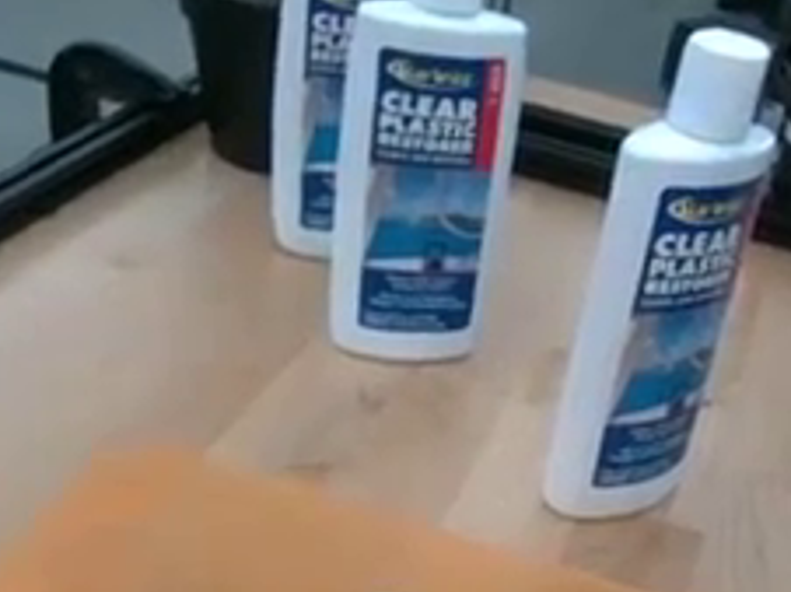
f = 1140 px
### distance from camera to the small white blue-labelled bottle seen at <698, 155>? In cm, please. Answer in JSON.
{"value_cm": 35.5}

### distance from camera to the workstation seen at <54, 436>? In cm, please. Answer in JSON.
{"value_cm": 42.5}

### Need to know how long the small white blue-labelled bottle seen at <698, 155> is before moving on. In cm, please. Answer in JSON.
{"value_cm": 17.8}

